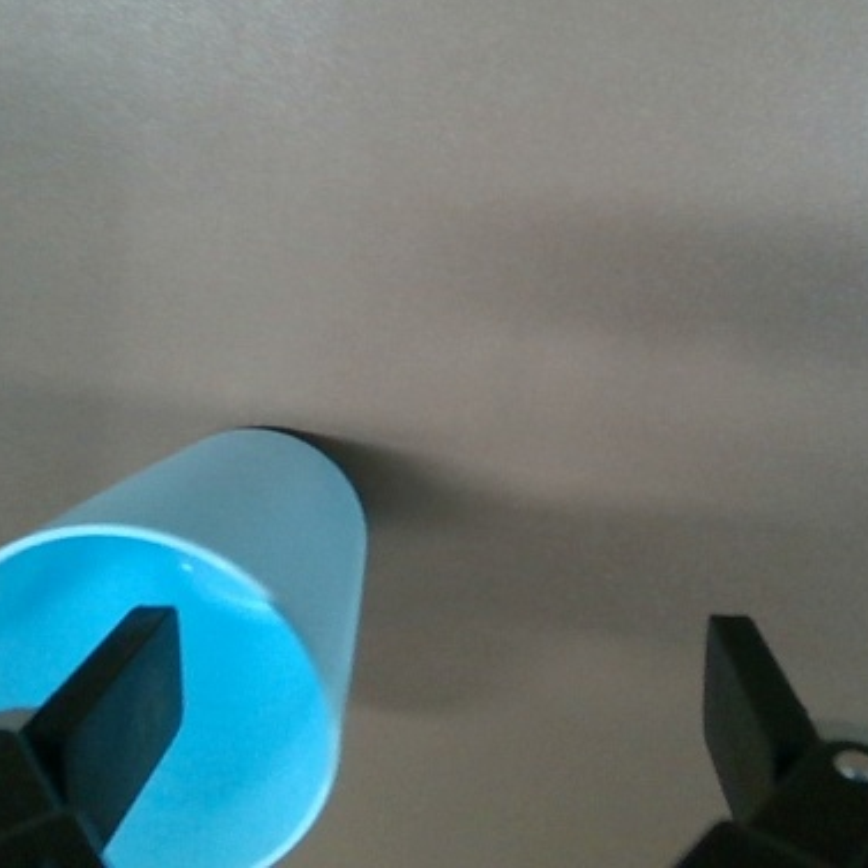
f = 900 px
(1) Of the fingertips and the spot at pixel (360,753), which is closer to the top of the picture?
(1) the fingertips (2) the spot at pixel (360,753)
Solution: 1
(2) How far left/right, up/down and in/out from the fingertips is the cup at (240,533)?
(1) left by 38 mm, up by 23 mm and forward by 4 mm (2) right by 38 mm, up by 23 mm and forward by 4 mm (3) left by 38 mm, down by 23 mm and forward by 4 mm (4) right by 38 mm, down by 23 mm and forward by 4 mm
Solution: 1
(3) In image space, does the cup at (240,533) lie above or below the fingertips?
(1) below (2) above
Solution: 2
